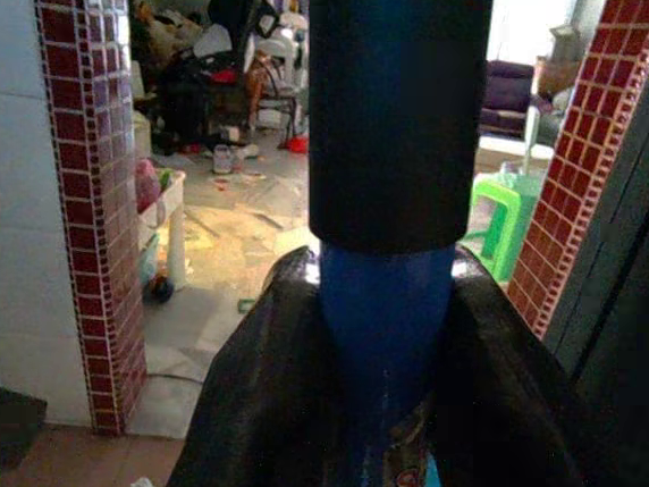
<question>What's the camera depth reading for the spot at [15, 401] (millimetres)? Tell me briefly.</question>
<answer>Maybe 949 mm.</answer>
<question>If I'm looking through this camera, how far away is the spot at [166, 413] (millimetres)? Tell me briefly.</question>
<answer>Close to 1060 mm.</answer>
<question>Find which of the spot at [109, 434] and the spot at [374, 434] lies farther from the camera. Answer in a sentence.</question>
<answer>My answer is the spot at [109, 434].</answer>
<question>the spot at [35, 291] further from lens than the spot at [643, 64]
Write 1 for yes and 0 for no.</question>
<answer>1</answer>
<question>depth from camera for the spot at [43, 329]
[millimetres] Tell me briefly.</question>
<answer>882 mm.</answer>
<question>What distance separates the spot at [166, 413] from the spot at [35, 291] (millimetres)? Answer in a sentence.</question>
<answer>It's about 404 mm.</answer>
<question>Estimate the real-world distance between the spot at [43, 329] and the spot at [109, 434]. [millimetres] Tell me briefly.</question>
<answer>Somewhere around 272 mm.</answer>
